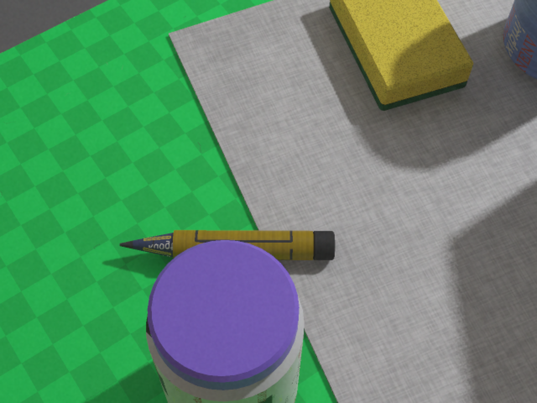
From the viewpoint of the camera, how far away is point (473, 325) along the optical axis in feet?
1.569

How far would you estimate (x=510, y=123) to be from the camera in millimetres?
544

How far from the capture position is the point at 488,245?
0.502 m

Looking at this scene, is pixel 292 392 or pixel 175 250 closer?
pixel 292 392

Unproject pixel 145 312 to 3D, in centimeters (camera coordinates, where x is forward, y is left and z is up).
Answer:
(48.4, 7.0, -6.3)

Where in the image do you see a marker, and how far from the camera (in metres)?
[264, 239], 0.485 metres

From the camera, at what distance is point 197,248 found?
14.88 inches

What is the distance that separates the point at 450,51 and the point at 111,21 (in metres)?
0.230

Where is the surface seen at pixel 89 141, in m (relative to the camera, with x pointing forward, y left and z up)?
(0.539, 0.113, 0.038)

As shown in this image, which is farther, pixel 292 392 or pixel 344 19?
pixel 344 19

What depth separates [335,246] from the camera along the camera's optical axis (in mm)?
502

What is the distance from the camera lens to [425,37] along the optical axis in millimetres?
546

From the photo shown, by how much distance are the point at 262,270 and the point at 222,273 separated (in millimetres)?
17

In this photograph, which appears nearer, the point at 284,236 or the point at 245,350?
the point at 245,350

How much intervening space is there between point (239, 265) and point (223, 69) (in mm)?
223

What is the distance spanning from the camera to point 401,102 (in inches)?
21.47

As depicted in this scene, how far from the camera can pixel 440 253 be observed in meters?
0.500

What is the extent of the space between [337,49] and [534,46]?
0.126 metres
